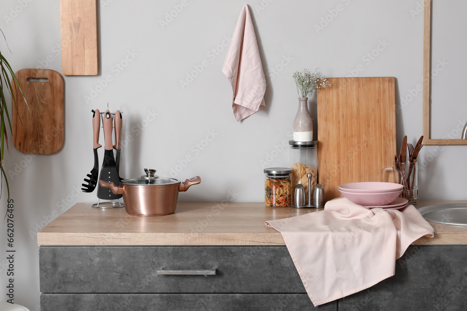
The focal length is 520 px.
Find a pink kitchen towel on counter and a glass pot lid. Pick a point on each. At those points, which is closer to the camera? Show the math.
Pink kitchen towel on counter: pixel (348, 245), depth ≈ 148.4 cm
Glass pot lid: pixel (150, 179), depth ≈ 173.9 cm
Depths: 148.4 < 173.9
Closer to the camera: pink kitchen towel on counter
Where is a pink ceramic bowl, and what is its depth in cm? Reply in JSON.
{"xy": [370, 187], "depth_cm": 182.1}
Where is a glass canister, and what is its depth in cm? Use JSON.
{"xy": [304, 166], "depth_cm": 187.4}
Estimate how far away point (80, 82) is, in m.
1.93
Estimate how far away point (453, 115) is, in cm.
193.2
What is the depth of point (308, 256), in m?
1.49
